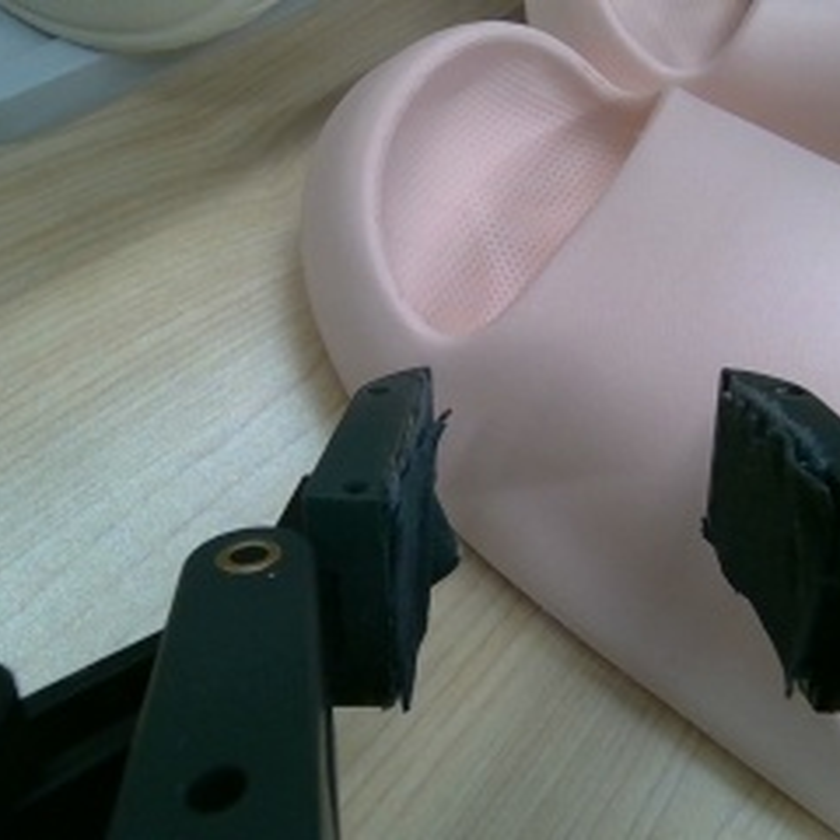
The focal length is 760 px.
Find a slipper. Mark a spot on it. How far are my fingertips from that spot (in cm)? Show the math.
Where the fingertips would meet: pixel (569, 463), depth ~ 11.2 cm
Slipper: pixel (579, 243), depth ~ 14.0 cm
Ahead = object depth - fingertip depth = 14.0 - 11.2 = 2.8 cm
Right of the fingertips ~ 0.4 cm
Down from the fingertips ~ -3.9 cm
Total distance = sqrt(ahead**2 + right**2 + down**2) = sqrt(2.8**2 + 0.4**2 + (-3.9)**2) = 4.8 cm
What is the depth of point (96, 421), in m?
0.152
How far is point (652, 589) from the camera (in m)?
0.143
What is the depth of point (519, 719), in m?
0.156
